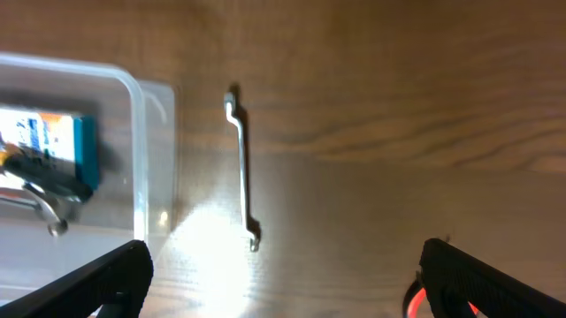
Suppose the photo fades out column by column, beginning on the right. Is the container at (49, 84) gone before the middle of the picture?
No.
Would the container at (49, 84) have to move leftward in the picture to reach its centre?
No.
